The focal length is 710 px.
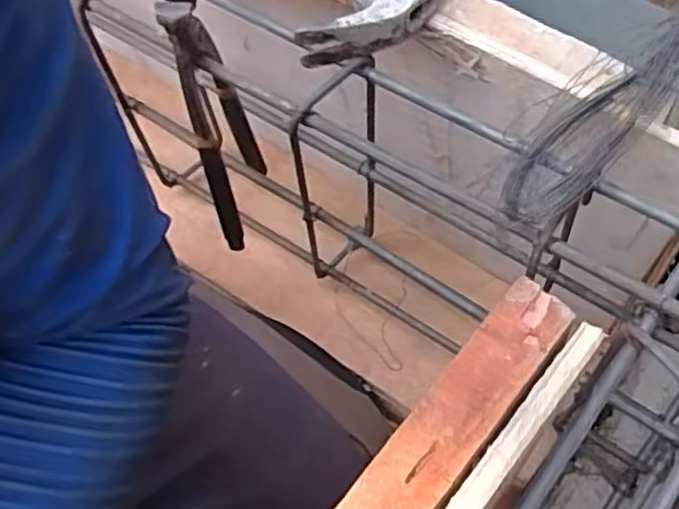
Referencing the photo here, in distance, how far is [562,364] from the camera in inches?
12.02

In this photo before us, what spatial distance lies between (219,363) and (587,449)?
0.997ft

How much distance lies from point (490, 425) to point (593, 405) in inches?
2.99

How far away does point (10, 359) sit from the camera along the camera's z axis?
0.307 meters

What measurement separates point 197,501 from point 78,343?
0.304 metres

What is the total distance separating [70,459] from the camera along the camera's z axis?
295 millimetres

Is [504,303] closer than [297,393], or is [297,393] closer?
[504,303]

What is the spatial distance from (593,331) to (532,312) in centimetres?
2.9

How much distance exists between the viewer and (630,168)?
433 millimetres

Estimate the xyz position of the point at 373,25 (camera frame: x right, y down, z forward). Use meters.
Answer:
(0.023, -0.136, 0.441)

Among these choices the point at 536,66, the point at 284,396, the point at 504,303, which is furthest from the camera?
the point at 284,396

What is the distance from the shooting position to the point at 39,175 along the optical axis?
0.797 feet

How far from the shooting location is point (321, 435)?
565mm

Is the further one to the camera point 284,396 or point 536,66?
point 284,396

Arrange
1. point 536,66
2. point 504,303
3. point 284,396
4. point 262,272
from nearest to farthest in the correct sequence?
1. point 504,303
2. point 536,66
3. point 284,396
4. point 262,272

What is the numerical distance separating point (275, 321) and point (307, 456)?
13.1 cm

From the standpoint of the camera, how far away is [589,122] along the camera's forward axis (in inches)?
16.42

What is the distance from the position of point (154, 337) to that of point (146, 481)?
0.905 feet

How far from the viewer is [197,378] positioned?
1.815 feet

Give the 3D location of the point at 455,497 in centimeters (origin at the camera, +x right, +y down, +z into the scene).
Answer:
(4.8, 9.9, 28.0)

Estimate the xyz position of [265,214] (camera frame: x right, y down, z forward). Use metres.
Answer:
(-0.067, -0.036, 0.710)

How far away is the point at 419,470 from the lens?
11.24 inches

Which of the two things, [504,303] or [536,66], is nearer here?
[504,303]
